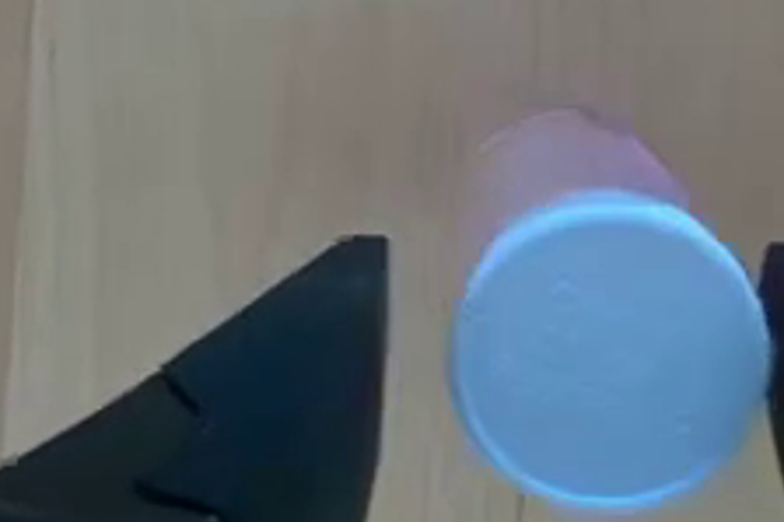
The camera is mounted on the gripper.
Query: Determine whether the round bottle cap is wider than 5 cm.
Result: No
